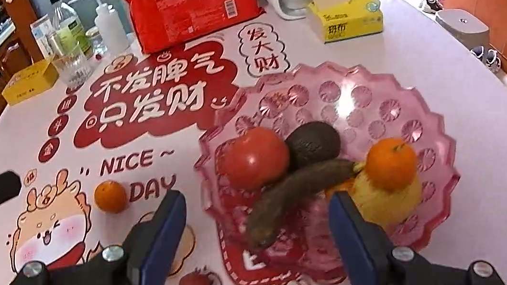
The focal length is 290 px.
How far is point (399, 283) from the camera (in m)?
0.07
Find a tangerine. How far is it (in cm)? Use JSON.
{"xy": [391, 163], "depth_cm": 20.9}
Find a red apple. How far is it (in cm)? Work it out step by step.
Position in the image: (256, 156)
Edges: (227, 178), (283, 140)
Apparent size = √((283 − 227)² + (178 − 140)²) = 68 px
Real size ≈ 6.7 cm
Distance = focal length × real size / apparent size = 290 × 6.7 / 68 = 28.6 cm
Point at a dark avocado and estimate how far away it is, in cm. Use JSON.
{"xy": [312, 143], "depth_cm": 31.5}
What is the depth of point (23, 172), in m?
0.42
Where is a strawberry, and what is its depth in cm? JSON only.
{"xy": [197, 284], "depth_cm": 24.8}
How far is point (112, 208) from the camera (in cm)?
32.9
